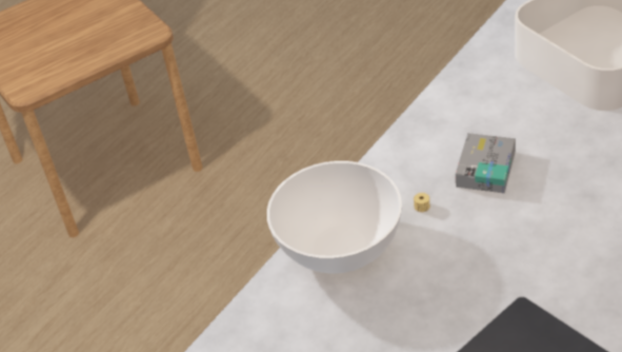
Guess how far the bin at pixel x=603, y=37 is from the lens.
The depth is 1.80 m.
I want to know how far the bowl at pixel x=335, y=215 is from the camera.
It's about 1.57 m away.
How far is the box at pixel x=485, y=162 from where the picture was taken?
Around 1.58 m.
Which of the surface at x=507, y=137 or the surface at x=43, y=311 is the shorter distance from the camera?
The surface at x=507, y=137 is closer to the camera.
